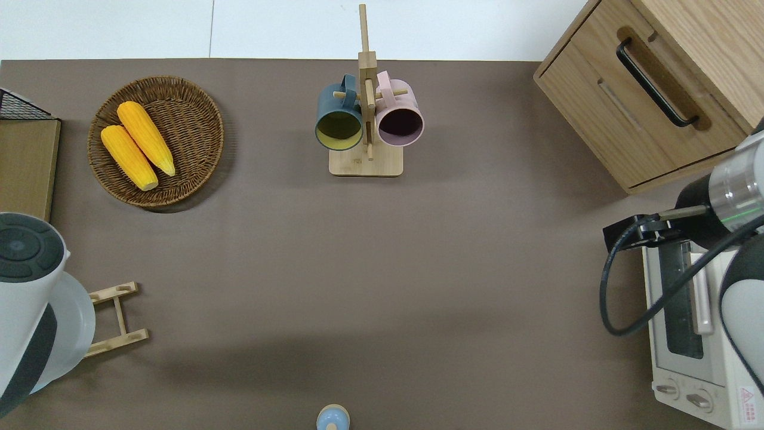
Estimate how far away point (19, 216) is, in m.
0.366
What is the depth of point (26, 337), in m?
0.356
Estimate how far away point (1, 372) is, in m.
0.335
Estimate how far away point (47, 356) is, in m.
0.373
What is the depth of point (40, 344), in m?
0.367
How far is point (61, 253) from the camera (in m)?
0.373
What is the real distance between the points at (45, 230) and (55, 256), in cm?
2.7
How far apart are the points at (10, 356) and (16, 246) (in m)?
0.091
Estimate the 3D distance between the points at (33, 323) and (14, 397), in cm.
5.9
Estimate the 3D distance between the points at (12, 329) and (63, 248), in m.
0.074
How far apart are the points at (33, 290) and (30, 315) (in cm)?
2.4
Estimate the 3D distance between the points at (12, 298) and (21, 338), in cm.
3.8
